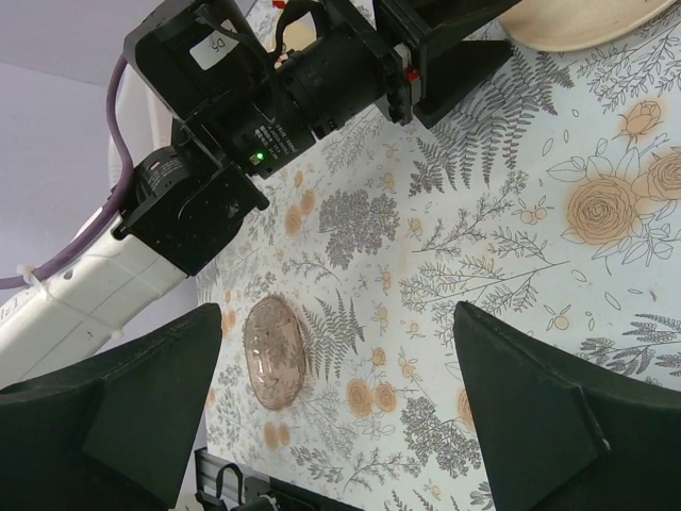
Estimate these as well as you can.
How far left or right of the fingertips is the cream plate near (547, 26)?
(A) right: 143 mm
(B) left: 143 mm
A
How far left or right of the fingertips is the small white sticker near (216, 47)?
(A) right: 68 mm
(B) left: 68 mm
B
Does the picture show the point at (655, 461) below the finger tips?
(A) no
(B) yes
B
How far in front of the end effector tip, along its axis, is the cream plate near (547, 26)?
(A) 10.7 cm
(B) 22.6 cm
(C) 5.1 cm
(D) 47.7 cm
B
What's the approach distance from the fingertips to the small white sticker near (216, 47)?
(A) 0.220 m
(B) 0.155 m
B
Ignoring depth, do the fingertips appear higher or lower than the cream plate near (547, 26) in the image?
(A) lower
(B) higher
A
